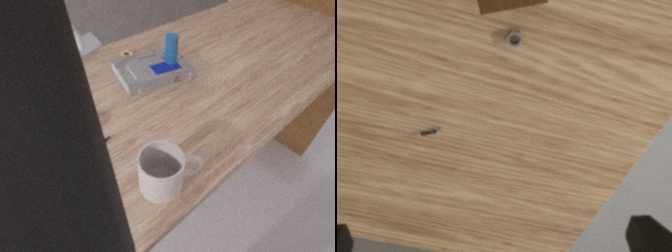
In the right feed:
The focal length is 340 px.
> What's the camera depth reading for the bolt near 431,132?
about 255 mm
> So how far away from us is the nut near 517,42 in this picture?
about 210 mm
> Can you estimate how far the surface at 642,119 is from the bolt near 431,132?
about 158 mm
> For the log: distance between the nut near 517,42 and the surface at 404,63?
about 76 mm
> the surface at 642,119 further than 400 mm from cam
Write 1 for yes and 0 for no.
0
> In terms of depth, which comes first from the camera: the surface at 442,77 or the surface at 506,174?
the surface at 442,77
